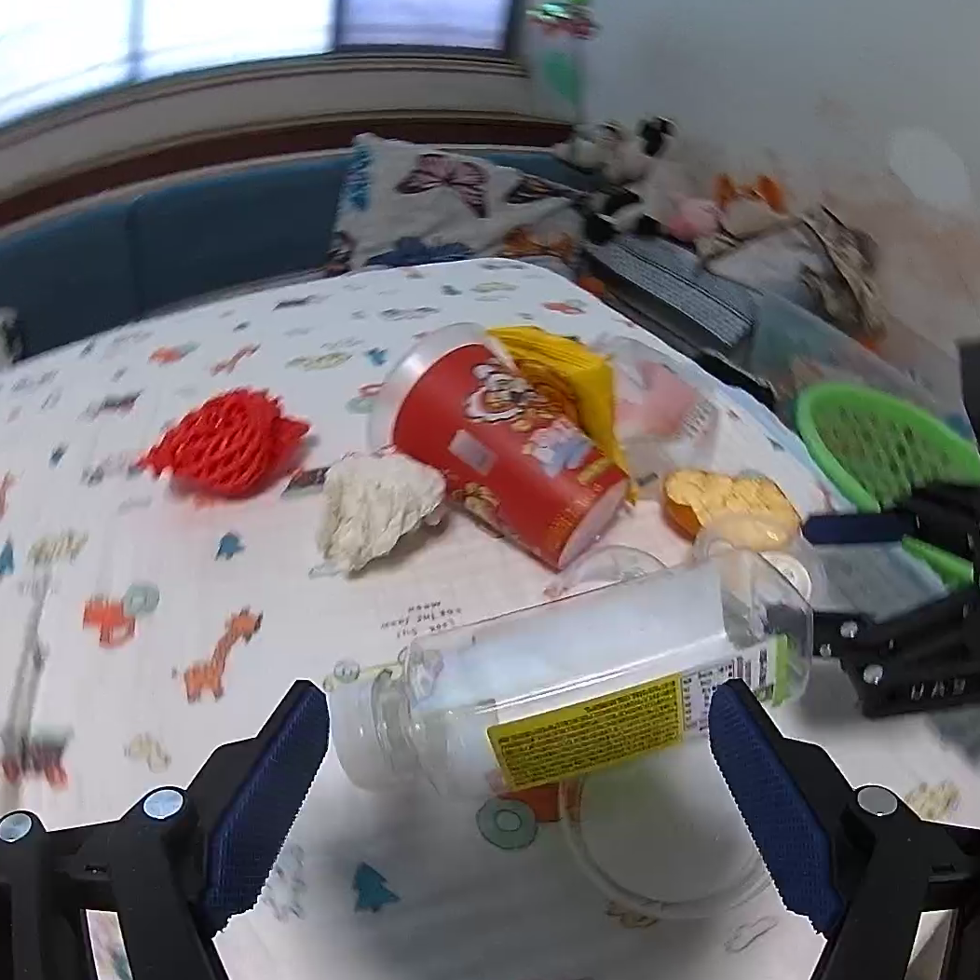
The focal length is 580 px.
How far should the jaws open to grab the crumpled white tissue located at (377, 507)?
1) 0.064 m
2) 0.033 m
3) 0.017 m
1)
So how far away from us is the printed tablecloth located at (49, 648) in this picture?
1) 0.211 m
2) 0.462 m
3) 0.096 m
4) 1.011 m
1)
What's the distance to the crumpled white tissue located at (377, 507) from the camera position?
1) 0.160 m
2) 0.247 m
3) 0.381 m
2)
